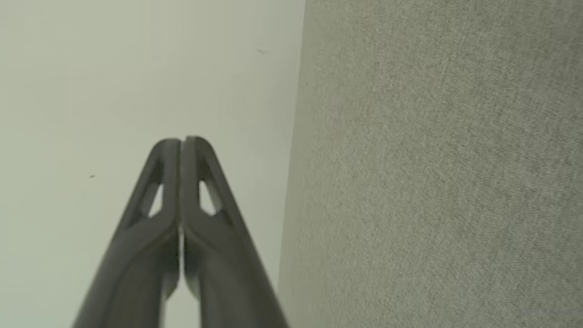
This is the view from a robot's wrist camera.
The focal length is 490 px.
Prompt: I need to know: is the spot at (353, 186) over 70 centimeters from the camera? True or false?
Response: false

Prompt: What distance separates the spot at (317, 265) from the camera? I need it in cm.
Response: approximately 39.7 centimeters

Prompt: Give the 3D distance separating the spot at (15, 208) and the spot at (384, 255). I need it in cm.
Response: approximately 46.7 centimeters

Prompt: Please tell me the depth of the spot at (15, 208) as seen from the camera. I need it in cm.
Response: approximately 55.0 centimeters

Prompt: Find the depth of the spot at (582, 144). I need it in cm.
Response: approximately 16.7 centimeters

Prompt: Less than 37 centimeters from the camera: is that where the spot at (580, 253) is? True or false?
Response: true

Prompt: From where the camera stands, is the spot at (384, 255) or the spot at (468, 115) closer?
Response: the spot at (468, 115)

